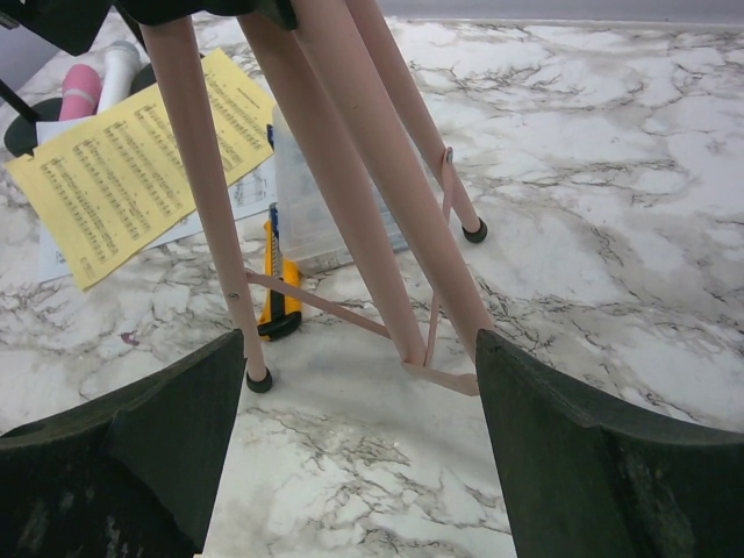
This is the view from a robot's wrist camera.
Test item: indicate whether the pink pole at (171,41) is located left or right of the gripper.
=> left
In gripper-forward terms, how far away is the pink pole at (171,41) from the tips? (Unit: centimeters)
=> 4.8cm
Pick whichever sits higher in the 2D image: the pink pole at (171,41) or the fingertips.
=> the pink pole at (171,41)
